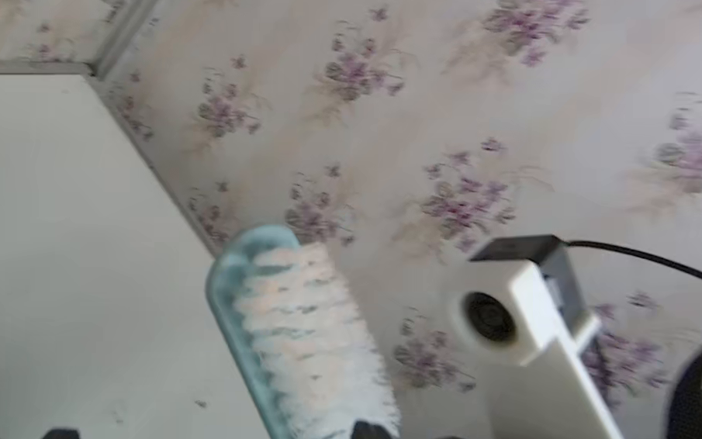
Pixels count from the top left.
The surface at [537, 171] is at a depth of 71.6 cm.
From the camera's viewpoint, the farther of the surface at [686, 311] and the surface at [554, 407] is the surface at [686, 311].
The extra depth of the surface at [23, 346] over the surface at [337, 385] is 28.1 cm.
The z-distance from the camera to the surface at [326, 373] is 14.7 cm.
The estimated depth of the surface at [335, 412] from the camera is 14.8 cm.
Measured point to point, the surface at [537, 171] and the surface at [554, 407] are 53.1 cm apart.
